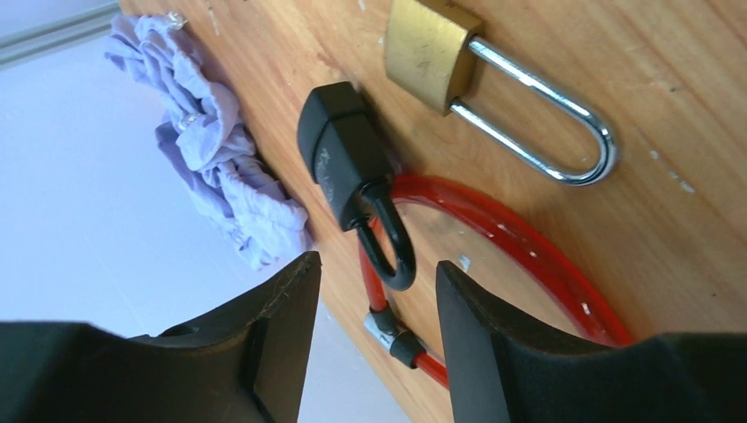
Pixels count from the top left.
- Okay, so there's the black padlock at <339, 154>. Is the brass padlock at <427, 53> farther from the camera than that, or closer?
= closer
- Would a rightward motion of the gripper carry it away from the black padlock at <339, 154>?
= yep
- In the image, to move the brass padlock at <427, 53> to the black padlock at <339, 154>, is the direction down or up?
= down
- which direction should the gripper slide sideways so it gets closer to the brass padlock at <427, 53>?
= right
